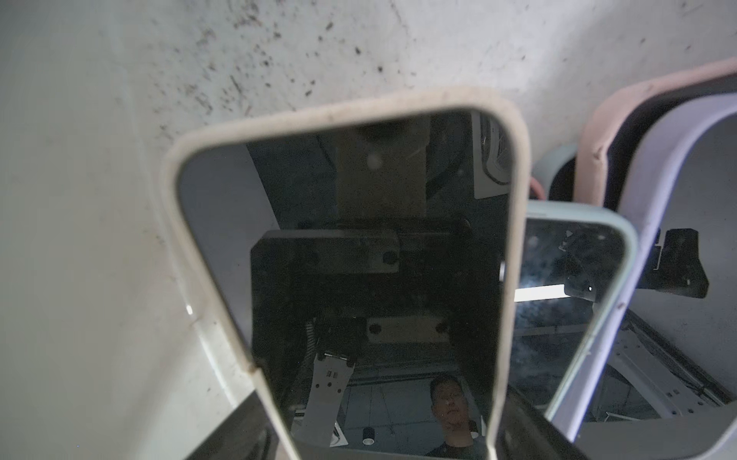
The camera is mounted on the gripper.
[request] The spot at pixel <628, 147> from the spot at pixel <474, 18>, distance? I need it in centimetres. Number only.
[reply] 5.9
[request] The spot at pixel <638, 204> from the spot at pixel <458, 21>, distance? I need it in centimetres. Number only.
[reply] 7.1
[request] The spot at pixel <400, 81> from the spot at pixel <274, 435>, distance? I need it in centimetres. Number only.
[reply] 11.0
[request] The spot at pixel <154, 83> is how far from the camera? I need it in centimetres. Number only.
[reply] 7.8
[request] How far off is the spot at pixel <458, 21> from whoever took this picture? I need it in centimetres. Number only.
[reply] 7.4
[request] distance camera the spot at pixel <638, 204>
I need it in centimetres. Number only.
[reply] 7.2
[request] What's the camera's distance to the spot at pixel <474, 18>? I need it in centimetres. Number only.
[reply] 7.4
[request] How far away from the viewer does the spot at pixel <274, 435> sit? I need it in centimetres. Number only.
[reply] 8.0
